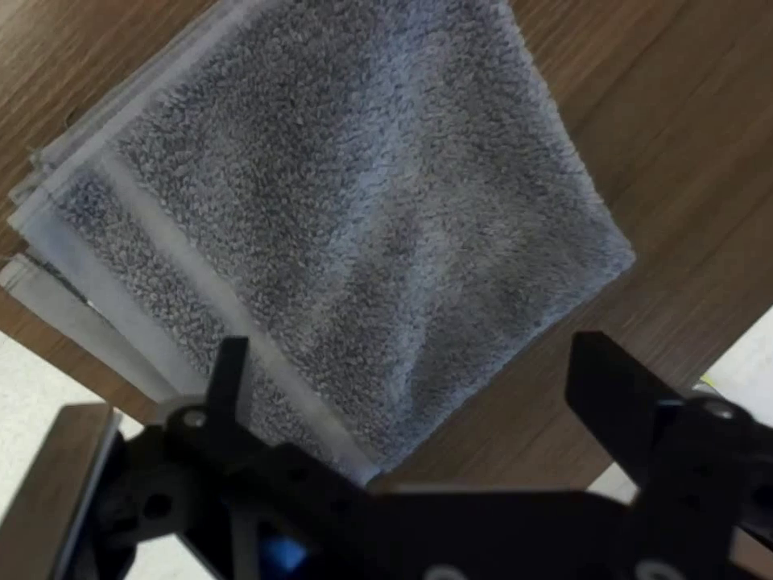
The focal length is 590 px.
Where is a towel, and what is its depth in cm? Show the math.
Pixel: (321, 196)
Opposite edges: (153, 364), (524, 46)
Span in pixels = √((524 - 153)² + (364 - 46)²) = 489 px
Real span ≈ 16.3 cm
Depth = focal length × real span / span in pixels = 590 × 16.3 / 489 = 19.7 cm
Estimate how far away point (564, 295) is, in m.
0.22
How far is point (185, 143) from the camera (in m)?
0.19
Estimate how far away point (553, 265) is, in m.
0.22
